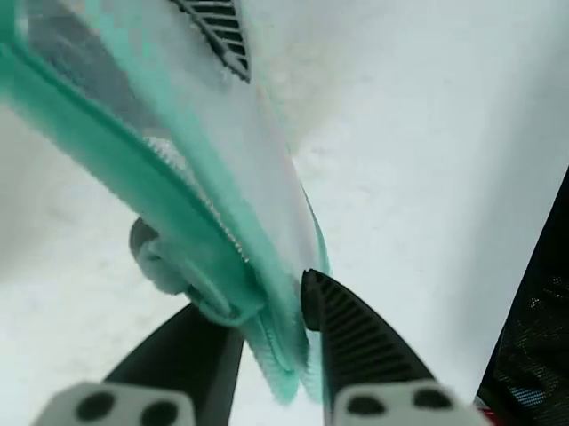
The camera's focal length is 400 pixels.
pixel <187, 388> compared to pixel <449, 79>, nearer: Pixel <187, 388>
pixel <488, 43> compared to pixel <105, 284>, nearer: Pixel <105, 284>
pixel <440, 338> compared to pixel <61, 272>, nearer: Pixel <61, 272>
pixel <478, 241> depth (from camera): 46 cm
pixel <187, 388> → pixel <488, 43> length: 41 cm
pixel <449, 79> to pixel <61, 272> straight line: 35 cm
